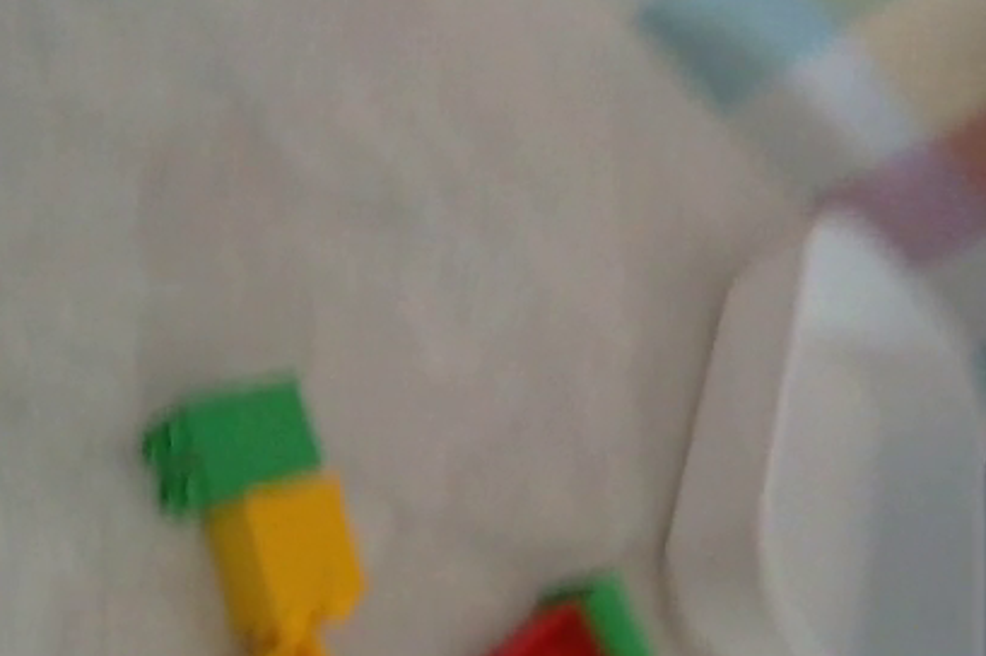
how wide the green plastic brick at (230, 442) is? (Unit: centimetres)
Edge to edge, the green plastic brick at (230, 442) spans 3.1 centimetres.
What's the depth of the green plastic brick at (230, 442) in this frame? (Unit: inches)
The depth of the green plastic brick at (230, 442) is 10.8 inches.
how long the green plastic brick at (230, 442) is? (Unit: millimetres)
The object referred to as the green plastic brick at (230, 442) is roughly 48 millimetres long.
